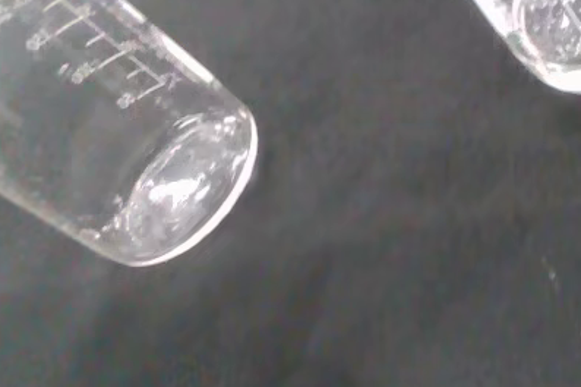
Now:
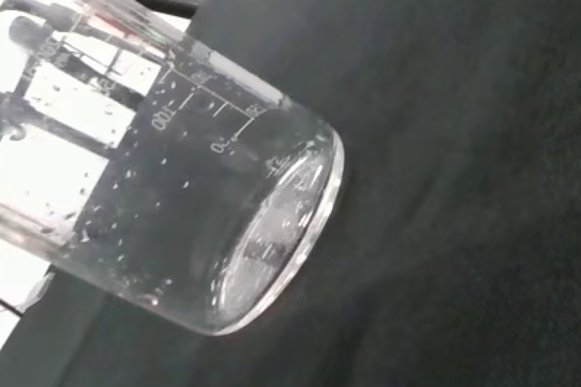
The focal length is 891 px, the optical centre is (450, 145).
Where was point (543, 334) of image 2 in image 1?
[486, 293]
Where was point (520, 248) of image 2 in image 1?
[459, 235]
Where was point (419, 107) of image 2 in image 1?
[337, 108]
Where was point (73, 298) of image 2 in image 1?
out of view
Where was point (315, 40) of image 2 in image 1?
[178, 4]
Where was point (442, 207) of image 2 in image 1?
[380, 195]
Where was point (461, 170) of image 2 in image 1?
[394, 170]
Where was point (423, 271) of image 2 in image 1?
[370, 240]
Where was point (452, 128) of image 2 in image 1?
[378, 134]
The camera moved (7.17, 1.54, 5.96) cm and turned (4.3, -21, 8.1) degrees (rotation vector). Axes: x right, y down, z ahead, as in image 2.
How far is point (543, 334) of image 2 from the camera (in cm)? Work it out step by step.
Match in image 1: (486, 293)
Lens distortion: small
Without the rotation = (486, 293) rotated by (-4.3, 21, -8.1) degrees = (866, 348)
Shift in x = 866 - 543 = 323 px
Pixels from centre = 866 - 450 = 416 px
Depth = (focal length · move right - pixels from centre · move ahead) / shift = (891 · 7.17 - 416 · 5.96) / 323 = (6388.47 - 2479.36) / 323 = 3909.11 / 323 = 12.1 cm
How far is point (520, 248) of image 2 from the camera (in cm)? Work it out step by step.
Match in image 1: (459, 235)
Lens distortion: small
Without the rotation = (459, 235) rotated by (-4.3, 21, -8.1) degrees = (823, 287)
Shift in x = 823 - 520 = 303 px
Pixels from centre = 823 - 450 = 373 px
Depth = (focal length · move right - pixels from centre · move ahead) / shift = (891 · 7.17 - 373 · 5.96) / 303 = (6388.47 - 2223.08) / 303 = 4165.39 / 303 = 13.7 cm
